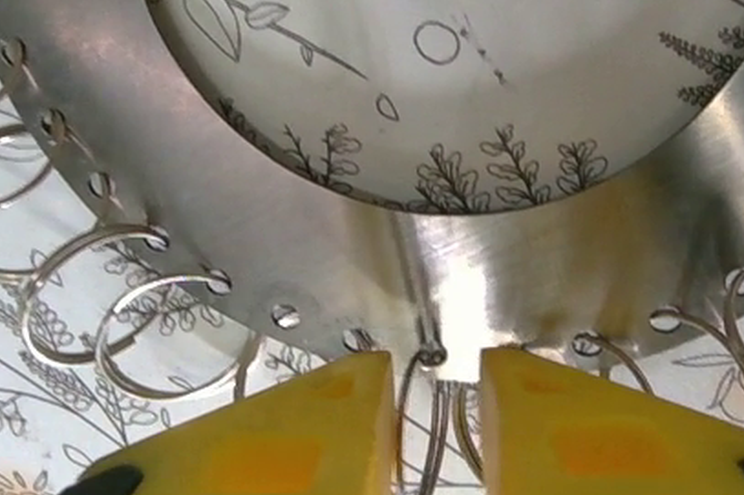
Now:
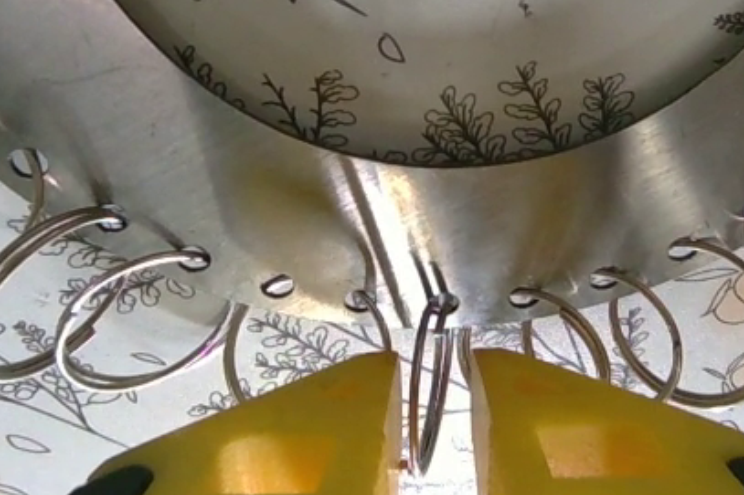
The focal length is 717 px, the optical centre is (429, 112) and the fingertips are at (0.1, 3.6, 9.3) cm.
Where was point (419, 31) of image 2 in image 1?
[410, 94]
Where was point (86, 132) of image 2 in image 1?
[145, 162]
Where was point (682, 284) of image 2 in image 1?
[681, 368]
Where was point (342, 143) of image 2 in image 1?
[348, 190]
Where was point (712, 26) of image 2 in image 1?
[674, 97]
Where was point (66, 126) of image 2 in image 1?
[132, 158]
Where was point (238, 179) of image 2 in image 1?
[259, 213]
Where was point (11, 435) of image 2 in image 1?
[67, 445]
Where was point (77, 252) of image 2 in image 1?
[133, 273]
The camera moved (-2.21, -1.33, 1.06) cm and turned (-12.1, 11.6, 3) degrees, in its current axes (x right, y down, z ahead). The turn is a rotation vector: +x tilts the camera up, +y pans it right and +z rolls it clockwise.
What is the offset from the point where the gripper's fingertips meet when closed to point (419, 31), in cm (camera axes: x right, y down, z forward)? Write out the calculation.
Same point in image 1: (410, 94)
Lens distortion: small
Without the rotation = (410, 94) rotated by (12.1, -11.6, -3) degrees = (254, -59)
Disparity in x = 254 - 419 = -165 px
Pixels from centre = 254 - 429 = -175 px
Depth = (focal length * move right - pixels from centre * move ahead) / disparity = (717 * (-2.21) - (-175) * 1.06) / (-165) = (-1584.57 - (-185.5)) / (-165) = -1399.07 / (-165) = 8.5 cm
Right of the camera = (x - centre x) * depth / focal length = (419 - 429) * 8.5 / 717 = -0.1 cm
Down from the camera = (y - centre y) * depth / focal length = (31 - 112) * 8.5 / 717 = -1.0 cm
From the fingertips = (right, down, depth) - fingertips = (-0.1, -1.0, 8.5) - (0.1, 3.6, 9.3) = (-0.2, -4.6, -0.8) cm
Between the fingers? no
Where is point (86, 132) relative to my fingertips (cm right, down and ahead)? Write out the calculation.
Same point in image 1: (145, 162)
Lens distortion: small
Without the rotation = (145, 162) rotated by (12.1, -11.6, -3) degrees = (-44, 27)
Disparity in x = -44 - 86 = -130 px
Pixels from centre = -44 - 429 = -473 px
Depth = (focal length * move right - pixels from centre * move ahead) / disparity = (717 * (-2.21) - (-473) * 1.06) / (-130) = (-1584.57 - (-501.38)) / (-130) = -1083.19 / (-130) = 8.3 cm
Right of the camera = (x - centre x) * depth / focal length = (86 - 429) * 8.3 / 717 = -4.0 cm
Down from the camera = (y - centre y) * depth / focal length = (132 - 112) * 8.3 / 717 = 0.2 cm
From the fingertips = (right, down, depth) - fingertips = (-4.0, 0.2, 8.3) - (0.1, 3.6, 9.3) = (-4.1, -3.4, -1.0) cm
Between the fingers? no
